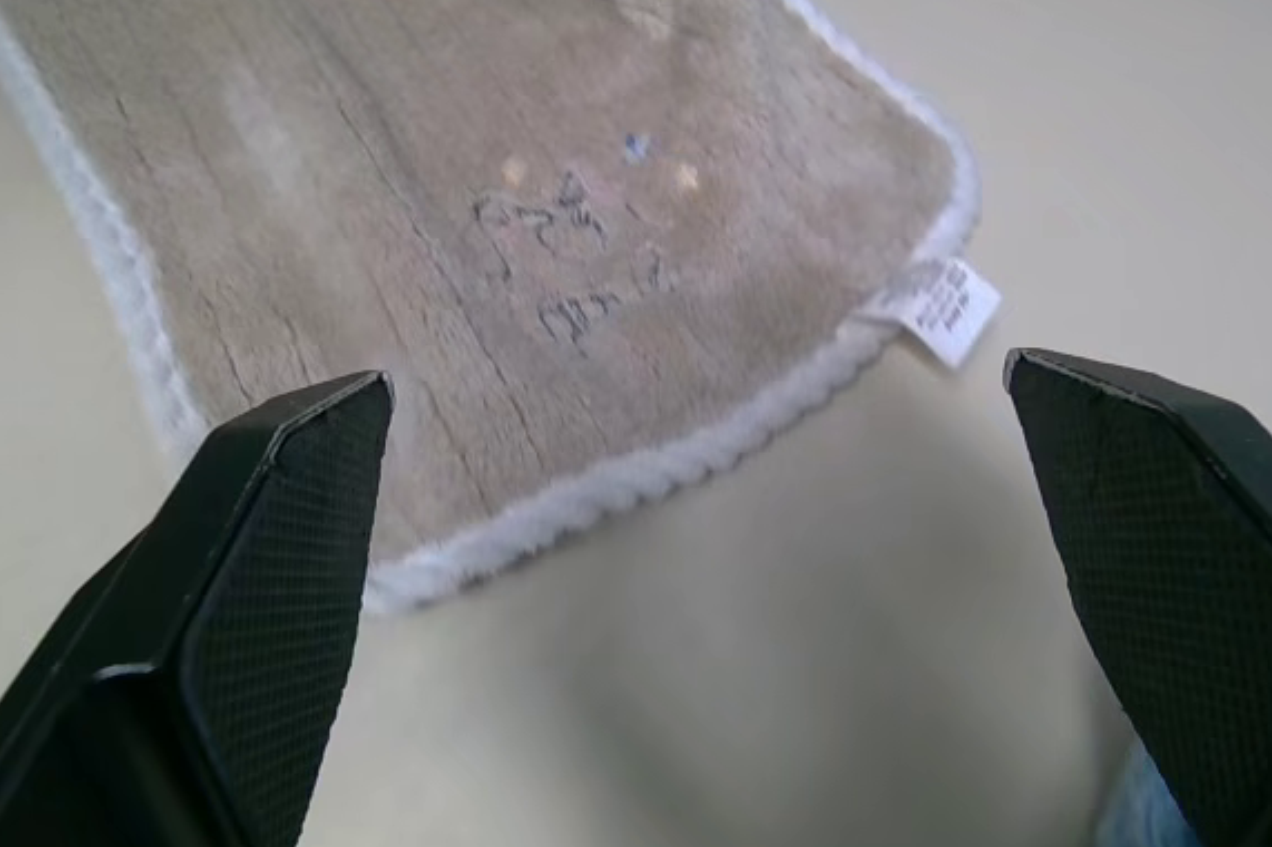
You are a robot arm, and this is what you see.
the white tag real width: 2.0 cm.
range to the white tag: 19.0 cm.
